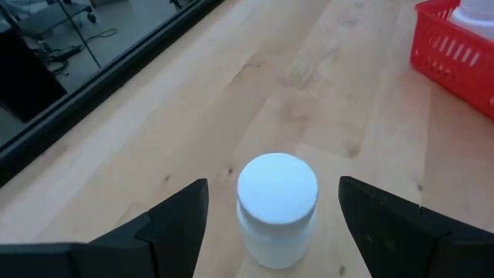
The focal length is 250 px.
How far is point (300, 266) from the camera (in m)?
0.152
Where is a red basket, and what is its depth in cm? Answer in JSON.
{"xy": [451, 56], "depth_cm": 21.1}
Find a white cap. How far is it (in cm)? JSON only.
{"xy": [276, 189], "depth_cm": 10.8}
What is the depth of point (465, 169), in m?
0.183
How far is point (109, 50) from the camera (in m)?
1.763
